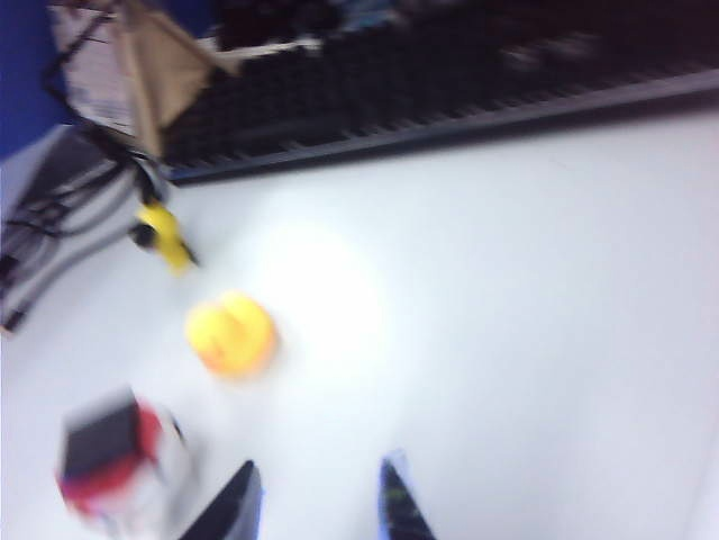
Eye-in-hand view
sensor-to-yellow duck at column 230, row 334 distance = 11 in
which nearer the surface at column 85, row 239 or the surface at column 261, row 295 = the surface at column 261, row 295
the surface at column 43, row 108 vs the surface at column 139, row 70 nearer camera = the surface at column 139, row 70
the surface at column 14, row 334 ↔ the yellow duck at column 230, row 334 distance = 9 in
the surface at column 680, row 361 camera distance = 9 in
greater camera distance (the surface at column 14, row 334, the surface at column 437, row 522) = the surface at column 14, row 334
